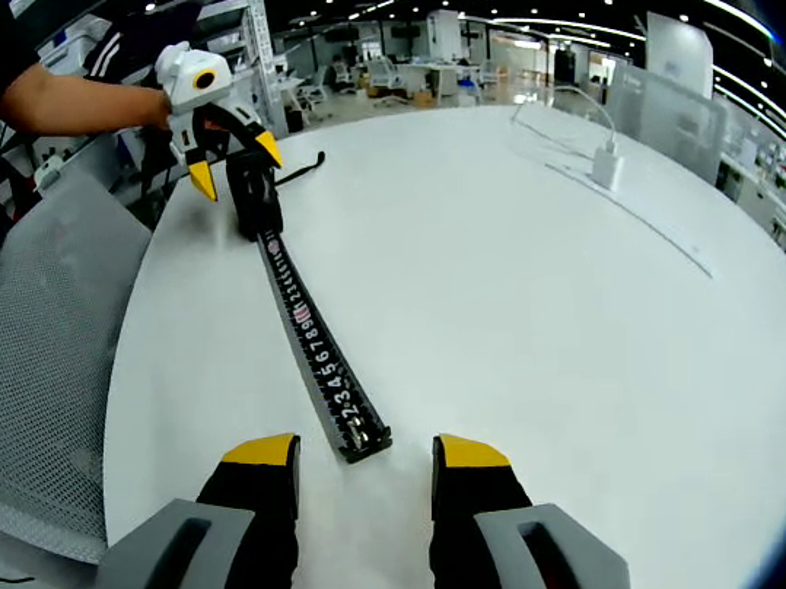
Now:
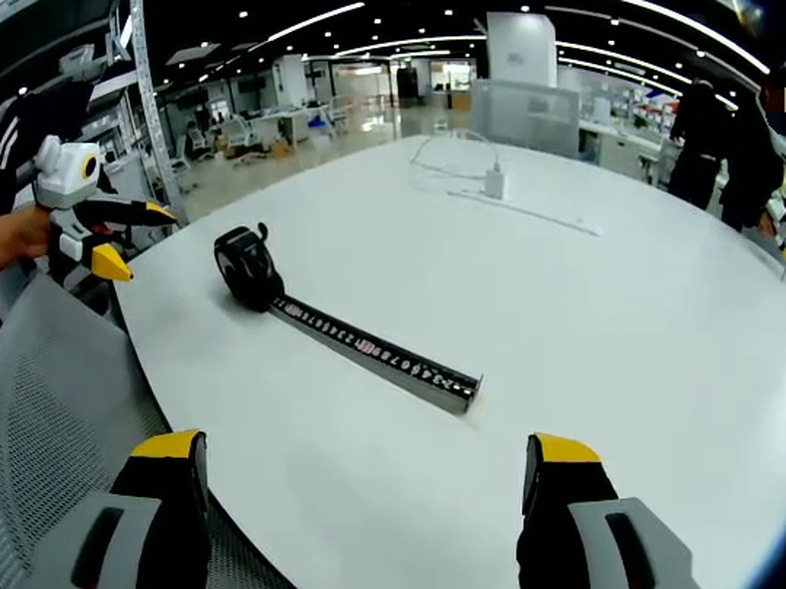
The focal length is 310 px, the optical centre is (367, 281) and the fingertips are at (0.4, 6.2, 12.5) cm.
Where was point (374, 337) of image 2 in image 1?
[313, 305]
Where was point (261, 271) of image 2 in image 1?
[258, 194]
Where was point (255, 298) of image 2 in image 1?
[248, 222]
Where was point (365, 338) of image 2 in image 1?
[307, 303]
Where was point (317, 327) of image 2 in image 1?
[278, 272]
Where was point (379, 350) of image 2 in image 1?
[310, 324]
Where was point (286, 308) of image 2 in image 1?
[270, 243]
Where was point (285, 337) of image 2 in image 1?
[249, 273]
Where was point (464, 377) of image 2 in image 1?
[374, 416]
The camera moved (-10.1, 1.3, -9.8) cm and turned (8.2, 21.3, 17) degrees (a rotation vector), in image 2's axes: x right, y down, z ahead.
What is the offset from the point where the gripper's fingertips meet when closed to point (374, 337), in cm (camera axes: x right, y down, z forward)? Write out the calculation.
Same point in image 1: (313, 305)
Lens distortion: small
Without the rotation = (313, 305) rotated by (-8.2, -21.3, -17) degrees = (197, 394)
Disparity in x = 197 - 374 = -177 px
Pixels from centre = 197 - 367 = -170 px
Depth = (focal length * move right - pixels from centre * move ahead) / disparity = (310 * (-10.1) - (-170) * (-9.8)) / (-177) = (-3131 - 1666) / (-177) = -4797 / (-177) = 27.1 cm
Right of the camera = (x - centre x) * depth / focal length = (374 - 367) * 27.1 / 310 = 0.6 cm
Down from the camera = (y - centre y) * depth / focal length = (337 - 281) * 27.1 / 310 = 4.9 cm
Offset = (right, down, depth) - fingertips = (0.6, 4.9, 27.1) - (0.4, 6.2, 12.5) = (0.2, -1.3, 14.6) cm
Between the fingers? no
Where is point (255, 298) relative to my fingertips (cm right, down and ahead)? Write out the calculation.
Same point in image 1: (248, 222)
Lens distortion: small
Without the rotation = (248, 222) rotated by (-8.2, -21.3, -17) degrees = (79, 324)
Disparity in x = 79 - 255 = -176 px
Pixels from centre = 79 - 367 = -288 px
Depth = (focal length * move right - pixels from centre * move ahead) / disparity = (310 * (-10.1) - (-288) * (-9.8)) / (-176) = (-3131 - 2822.4) / (-176) = -5953.4 / (-176) = 33.8 cm
Right of the camera ≈ -12.8 cm
Down from the camera ≈ 1.9 cm
Offset = (right, down, depth) - fingertips = (-12.8, 1.9, 33.8) - (0.4, 6.2, 12.5) = (-13.2, -4.3, 21.3) cm
Between the fingers? no
